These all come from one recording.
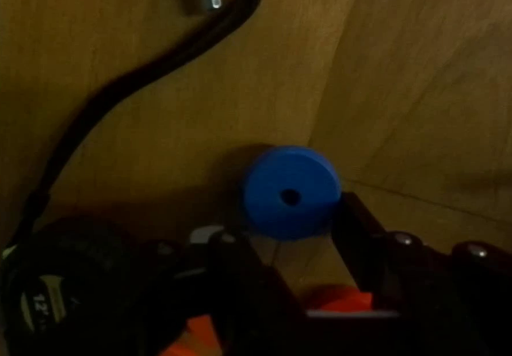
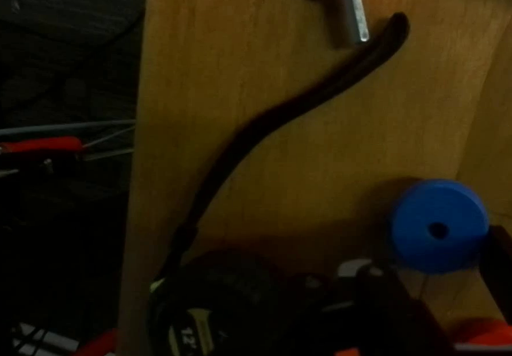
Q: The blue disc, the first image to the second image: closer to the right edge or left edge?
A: Right edge.
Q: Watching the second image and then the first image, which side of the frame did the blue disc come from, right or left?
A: Right.
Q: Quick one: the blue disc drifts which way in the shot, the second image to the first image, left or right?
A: Left.
